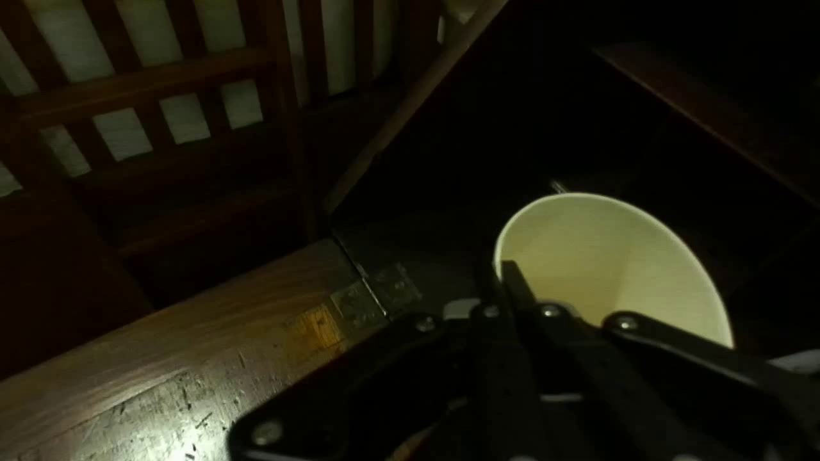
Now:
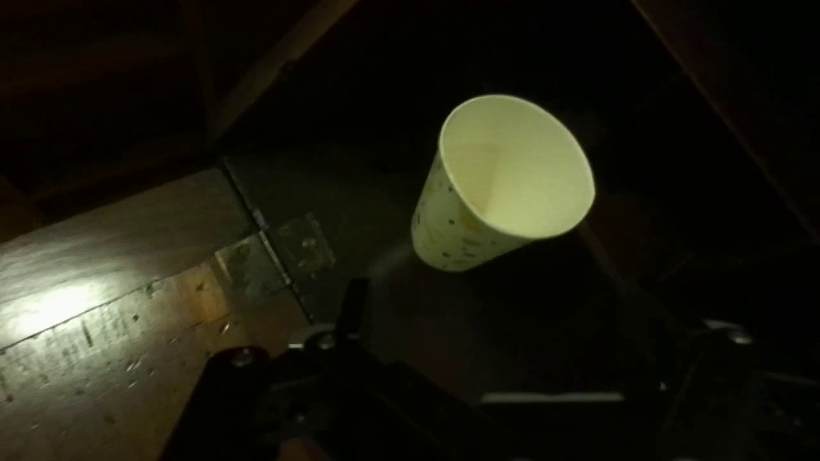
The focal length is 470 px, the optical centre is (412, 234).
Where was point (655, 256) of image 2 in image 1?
[716, 274]
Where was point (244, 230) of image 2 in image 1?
[350, 279]
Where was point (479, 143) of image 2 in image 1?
moved
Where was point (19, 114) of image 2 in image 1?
[169, 257]
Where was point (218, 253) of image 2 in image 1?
[332, 296]
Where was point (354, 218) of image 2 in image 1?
[434, 264]
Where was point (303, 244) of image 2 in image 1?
[396, 286]
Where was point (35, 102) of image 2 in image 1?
[181, 246]
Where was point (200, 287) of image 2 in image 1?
[320, 321]
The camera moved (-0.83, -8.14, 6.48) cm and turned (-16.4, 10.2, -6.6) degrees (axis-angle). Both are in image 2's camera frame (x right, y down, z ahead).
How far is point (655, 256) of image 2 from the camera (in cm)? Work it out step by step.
Same point in image 1: (716, 274)
Lens distortion: small
With the camera's turn undone = (716, 274) rotated by (16.4, -10.2, 6.6) degrees = (612, 168)
Parallax in y = 168 - 256 = -88 px
Pixels from centre = 168 - 234 = -66 px
Depth = (focal length × move down - pixels from centre × move ahead) / parallax = (470 × (-8.14) - (-66) × 6.48) / (-88) = (-3825.8 - (-427.68)) / (-88) = -3398.12 / (-88) = 38.6 cm
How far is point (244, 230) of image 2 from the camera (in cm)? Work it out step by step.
Same point in image 1: (350, 279)
Lens distortion: small
With the camera's turn undone = (350, 279) rotated by (16.4, -10.2, 6.6) degrees = (263, 129)
Parallax in y = 129 - 230 = -101 px
Pixels from centre = 129 - 234 = -105 px
Depth = (focal length × move down - pixels from centre × move ahead) / parallax = (470 × (-8.14) - (-105) × 6.48) / (-101) = (-3825.8 - (-680.4)) / (-101) = -3145.4 / (-101) = 31.1 cm
